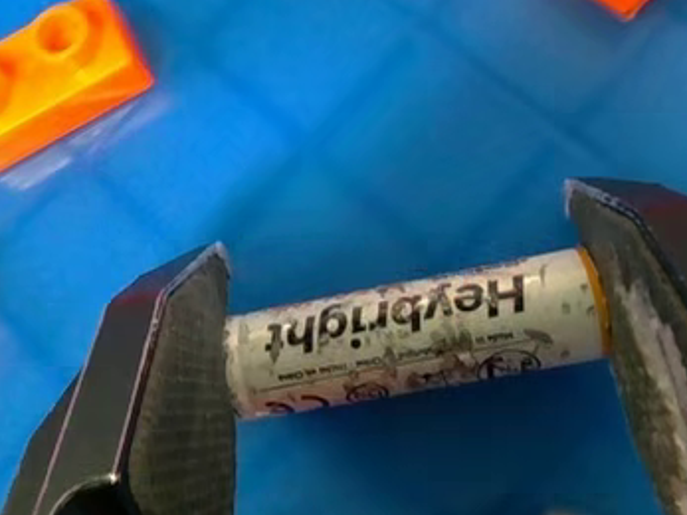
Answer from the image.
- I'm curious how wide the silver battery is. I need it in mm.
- 13 millimetres
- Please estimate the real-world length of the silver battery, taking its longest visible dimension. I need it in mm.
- 46 millimetres
